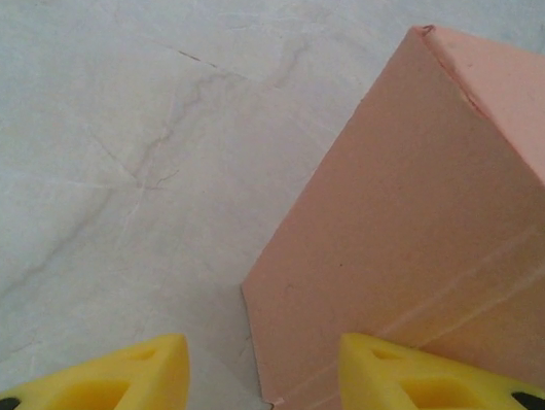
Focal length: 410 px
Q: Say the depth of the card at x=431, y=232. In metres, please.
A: About 0.071 m.
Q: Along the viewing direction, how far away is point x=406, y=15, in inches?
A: That's 10.7 in.
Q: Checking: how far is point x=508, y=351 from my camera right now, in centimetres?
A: 6.8 cm, roughly.
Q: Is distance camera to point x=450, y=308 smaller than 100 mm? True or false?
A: true
